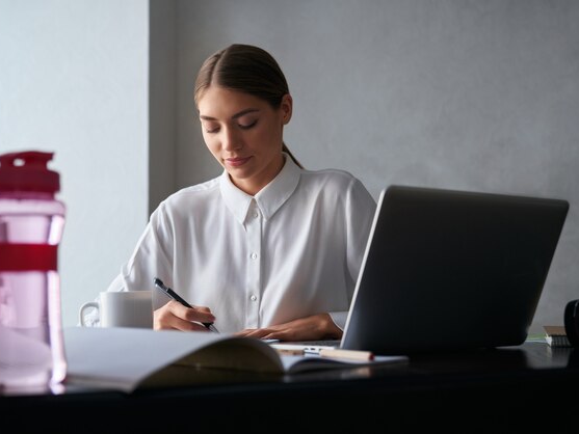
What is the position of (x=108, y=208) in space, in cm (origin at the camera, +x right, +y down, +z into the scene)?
(-72, -4, 324)

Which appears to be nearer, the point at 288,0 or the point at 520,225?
the point at 520,225

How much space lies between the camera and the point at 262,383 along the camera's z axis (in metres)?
0.70

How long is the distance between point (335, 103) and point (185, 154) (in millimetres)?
678

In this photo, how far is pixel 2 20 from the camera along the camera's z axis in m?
3.38

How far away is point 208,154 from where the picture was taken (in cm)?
348

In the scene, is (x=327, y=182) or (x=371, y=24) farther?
(x=371, y=24)

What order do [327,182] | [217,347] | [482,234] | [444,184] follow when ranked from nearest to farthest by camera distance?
[217,347] < [482,234] < [327,182] < [444,184]

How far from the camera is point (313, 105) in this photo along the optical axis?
3.36m

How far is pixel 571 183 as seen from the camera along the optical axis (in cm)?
304

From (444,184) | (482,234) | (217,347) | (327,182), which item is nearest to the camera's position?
(217,347)

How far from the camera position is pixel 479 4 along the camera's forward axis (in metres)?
3.18

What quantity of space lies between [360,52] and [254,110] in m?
1.49

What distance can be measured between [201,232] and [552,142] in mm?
1579

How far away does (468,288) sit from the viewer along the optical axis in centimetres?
109

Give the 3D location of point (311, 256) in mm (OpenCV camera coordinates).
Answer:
(54, 99, 2030)

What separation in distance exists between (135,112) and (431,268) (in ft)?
7.78

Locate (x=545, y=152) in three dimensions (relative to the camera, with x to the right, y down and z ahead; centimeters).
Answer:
(95, -24, 307)

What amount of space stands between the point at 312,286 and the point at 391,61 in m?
1.51

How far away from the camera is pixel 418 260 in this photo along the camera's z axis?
101cm

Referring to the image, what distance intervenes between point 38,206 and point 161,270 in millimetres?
1327

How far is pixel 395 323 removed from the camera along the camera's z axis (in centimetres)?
103

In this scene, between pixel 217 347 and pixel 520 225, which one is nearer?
pixel 217 347
